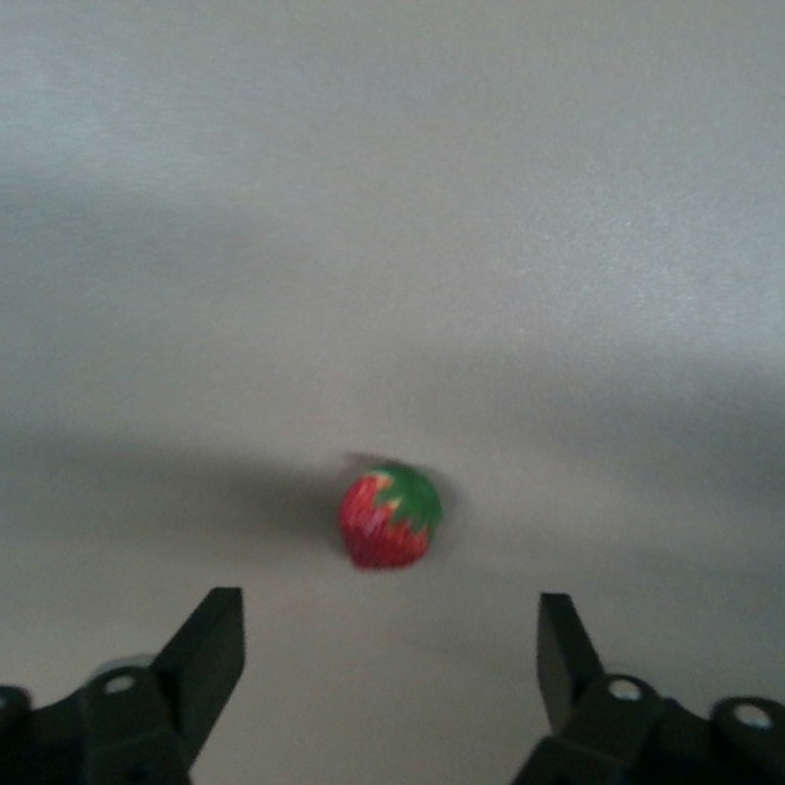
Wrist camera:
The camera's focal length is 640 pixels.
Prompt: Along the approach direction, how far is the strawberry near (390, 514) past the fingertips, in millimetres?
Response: Around 26 mm forward.

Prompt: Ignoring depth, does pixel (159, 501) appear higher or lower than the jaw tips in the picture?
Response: In the picture, pixel (159, 501) appears higher than the jaw tips.

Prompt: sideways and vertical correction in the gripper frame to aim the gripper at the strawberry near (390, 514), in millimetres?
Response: It's 2 mm left and 26 mm up in the gripper's frame.

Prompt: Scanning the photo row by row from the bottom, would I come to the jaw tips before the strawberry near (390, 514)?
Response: Yes.

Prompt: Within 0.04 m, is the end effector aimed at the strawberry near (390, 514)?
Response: Yes

